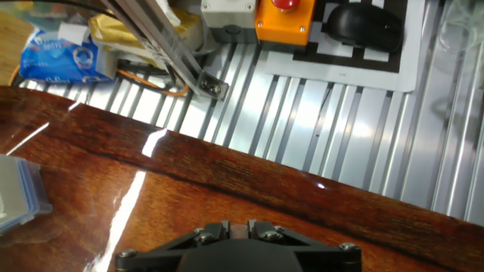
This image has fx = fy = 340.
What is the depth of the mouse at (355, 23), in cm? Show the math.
Physical size ≈ 10.6 cm
Edges: (328, 19), (403, 32)
Size in pixels = √((403 − 328)² + (32 − 19)²) = 76 px
Depth = focal length × physical size / size in pixels = 340 × 10.6 / 76 = 47.4 cm
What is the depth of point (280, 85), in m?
0.510
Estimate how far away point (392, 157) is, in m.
0.460
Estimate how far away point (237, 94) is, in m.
0.516
